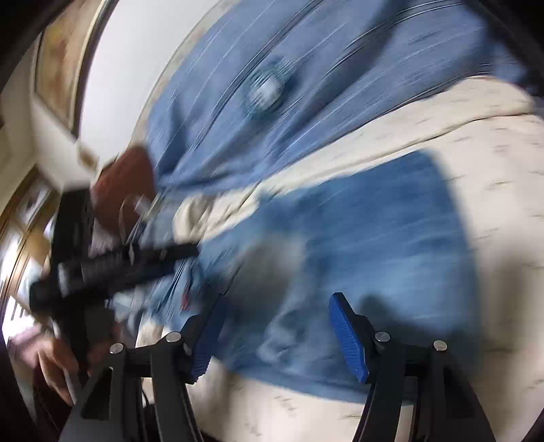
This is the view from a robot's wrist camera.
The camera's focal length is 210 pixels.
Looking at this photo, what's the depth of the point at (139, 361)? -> 57 millimetres
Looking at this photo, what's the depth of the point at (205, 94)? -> 423 millimetres
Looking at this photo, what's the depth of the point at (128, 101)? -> 713 millimetres
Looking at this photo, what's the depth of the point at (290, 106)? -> 353 millimetres
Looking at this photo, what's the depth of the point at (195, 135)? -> 526 millimetres
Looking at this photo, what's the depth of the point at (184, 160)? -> 581 millimetres
